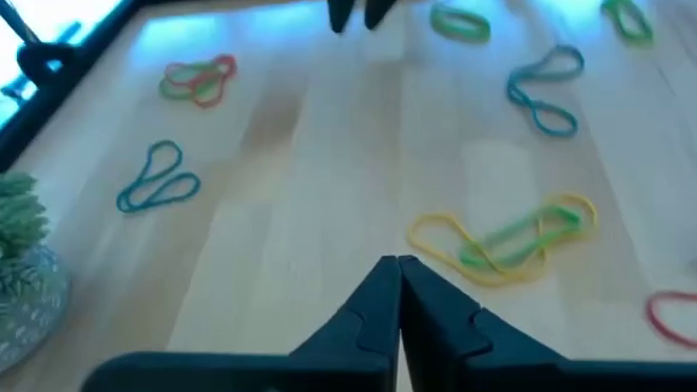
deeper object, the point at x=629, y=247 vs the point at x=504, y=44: The point at x=504, y=44.
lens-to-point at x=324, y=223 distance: 27.7 cm.
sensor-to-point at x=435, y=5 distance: 44.1 cm.
